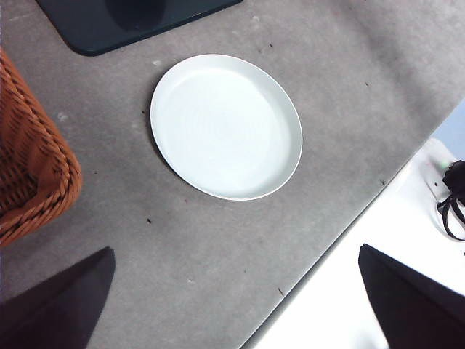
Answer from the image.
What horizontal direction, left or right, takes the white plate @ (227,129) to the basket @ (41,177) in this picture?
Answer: Left
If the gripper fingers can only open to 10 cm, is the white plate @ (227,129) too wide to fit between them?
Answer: Yes
